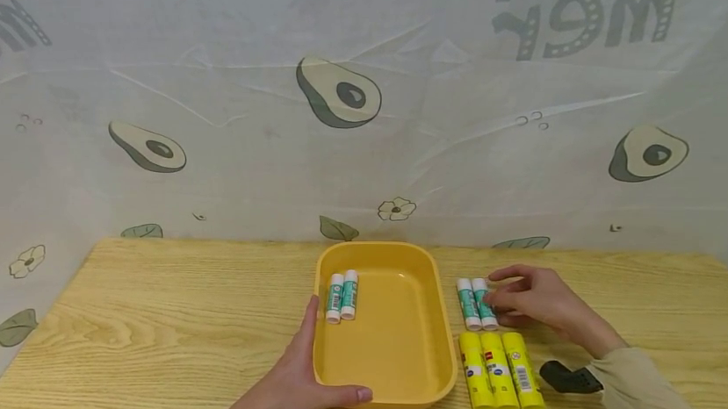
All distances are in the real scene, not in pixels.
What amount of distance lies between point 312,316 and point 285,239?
0.687 ft

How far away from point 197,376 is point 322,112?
396 millimetres

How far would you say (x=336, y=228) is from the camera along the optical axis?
0.650 m

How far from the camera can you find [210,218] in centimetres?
64.4

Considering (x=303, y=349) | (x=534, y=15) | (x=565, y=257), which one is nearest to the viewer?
(x=534, y=15)

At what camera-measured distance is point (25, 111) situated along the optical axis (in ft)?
1.553

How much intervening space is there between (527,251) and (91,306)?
660 mm

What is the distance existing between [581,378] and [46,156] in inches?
28.28

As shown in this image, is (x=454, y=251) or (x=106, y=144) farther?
(x=454, y=251)

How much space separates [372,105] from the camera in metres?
0.468

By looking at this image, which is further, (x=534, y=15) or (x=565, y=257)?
(x=565, y=257)

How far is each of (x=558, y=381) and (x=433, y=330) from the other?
0.483 feet

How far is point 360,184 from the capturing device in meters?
0.567

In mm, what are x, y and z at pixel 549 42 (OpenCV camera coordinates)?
(175, -172, 419)

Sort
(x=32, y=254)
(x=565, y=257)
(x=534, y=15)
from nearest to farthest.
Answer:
(x=534, y=15)
(x=32, y=254)
(x=565, y=257)

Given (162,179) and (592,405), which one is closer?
(592,405)

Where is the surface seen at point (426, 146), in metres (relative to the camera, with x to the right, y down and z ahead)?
(0.074, -0.078, 0.515)

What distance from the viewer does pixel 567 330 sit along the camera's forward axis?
48.2 centimetres

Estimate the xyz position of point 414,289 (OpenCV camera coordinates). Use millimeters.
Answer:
(71, 135, 619)

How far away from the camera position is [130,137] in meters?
0.516

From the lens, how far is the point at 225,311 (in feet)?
1.917

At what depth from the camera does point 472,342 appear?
53.5 cm

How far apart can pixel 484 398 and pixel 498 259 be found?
0.755ft
